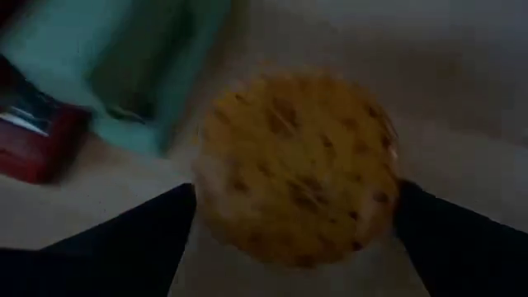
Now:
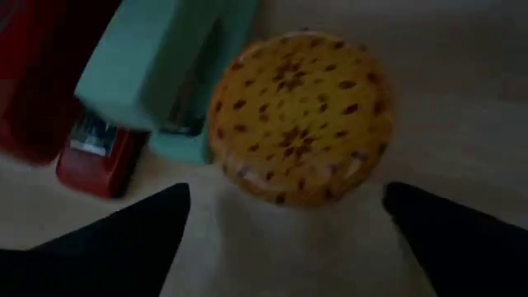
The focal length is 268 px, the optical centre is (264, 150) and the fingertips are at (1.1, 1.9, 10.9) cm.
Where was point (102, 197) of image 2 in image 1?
[26, 181]
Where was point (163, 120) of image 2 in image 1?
[111, 103]
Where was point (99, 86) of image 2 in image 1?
[37, 51]
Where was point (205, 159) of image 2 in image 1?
[158, 149]
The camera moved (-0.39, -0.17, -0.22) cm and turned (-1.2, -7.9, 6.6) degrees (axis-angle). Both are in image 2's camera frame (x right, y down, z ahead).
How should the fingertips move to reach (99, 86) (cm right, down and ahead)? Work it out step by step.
In image 1: (37, 51)
Lens distortion: small
Corrected for the turn = (37, 51) rotated by (1.2, 7.9, -6.6) degrees = (84, 77)
Parallax in x = 84 - 99 = -15 px
Pixels from centre = 84 - 264 = -180 px
Depth = (focal length * move right - pixels from centre * move ahead) / parallax = (268 * (-0.39) - (-180) * (-0.22)) / (-15) = (-104.52 - 39.6) / (-15) = -144.12 / (-15) = 9.6 cm
Right of the camera = (x - centre x) * depth / focal length = (99 - 264) * 9.6 / 268 = -5.9 cm
Down from the camera = (y - centre y) * depth / focal length = (86 - 150) * 9.6 / 268 = -2.3 cm
From the fingertips = (right, down, depth) - fingertips = (-5.9, -2.3, 9.6) - (1.1, 1.9, 10.9) = (-7.0, -4.2, -1.3) cm
Would the fingertips close on that exact spot? no
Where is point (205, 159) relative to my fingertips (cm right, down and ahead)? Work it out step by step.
In image 1: (158, 149)
Lens distortion: small
Corrected for the turn = (158, 149) rotated by (1.2, 7.9, -6.6) degrees = (199, 153)
Parallax in x = 199 - 205 = -6 px, too small to triangulate
Depth ~ 12.8 cm
Right of the camera = (x - centre x) * depth / focal length = (205 - 264) * 12.8 / 268 = -2.8 cm
Down from the camera = (y - centre y) * depth / focal length = (159 - 150) * 12.8 / 268 = 0.4 cm
From the fingertips = (right, down, depth) - fingertips = (-2.8, 0.4, 12.8) - (1.1, 1.9, 10.9) = (-3.9, -1.5, 1.9) cm
Would the fingertips close on that exact spot? no
